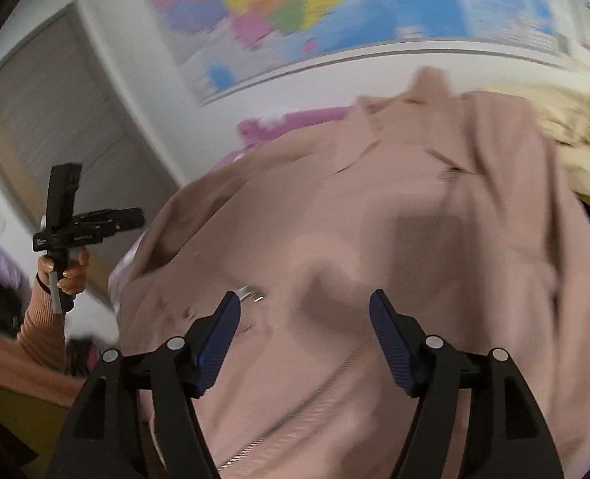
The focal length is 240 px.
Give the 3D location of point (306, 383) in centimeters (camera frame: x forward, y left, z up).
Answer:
(17.1, -0.8, -11.5)

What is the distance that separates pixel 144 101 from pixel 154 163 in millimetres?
456

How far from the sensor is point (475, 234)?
0.170 meters

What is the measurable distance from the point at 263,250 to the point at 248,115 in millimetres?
441

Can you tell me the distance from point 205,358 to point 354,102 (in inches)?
16.19

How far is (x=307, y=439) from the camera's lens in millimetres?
133

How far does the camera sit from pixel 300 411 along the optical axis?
0.496 ft

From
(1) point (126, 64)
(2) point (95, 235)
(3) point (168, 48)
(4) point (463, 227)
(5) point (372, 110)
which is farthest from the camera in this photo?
(1) point (126, 64)

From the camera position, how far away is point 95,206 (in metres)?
1.083

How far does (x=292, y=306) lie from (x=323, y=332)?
4.3cm

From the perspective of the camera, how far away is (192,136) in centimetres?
88.5

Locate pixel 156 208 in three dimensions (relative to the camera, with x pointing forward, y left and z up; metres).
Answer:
(1.381, 0.892, 0.196)

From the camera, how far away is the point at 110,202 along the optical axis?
1148 millimetres

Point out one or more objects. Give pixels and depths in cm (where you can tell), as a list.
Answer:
- grey door (57, 129)
- jacket (382, 216): 25.7 cm
- cream garment (560, 137)

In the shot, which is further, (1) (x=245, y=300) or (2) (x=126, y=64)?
(2) (x=126, y=64)

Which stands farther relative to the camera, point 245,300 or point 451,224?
point 245,300

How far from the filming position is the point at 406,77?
269 millimetres

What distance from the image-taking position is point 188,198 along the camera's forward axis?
0.369 metres
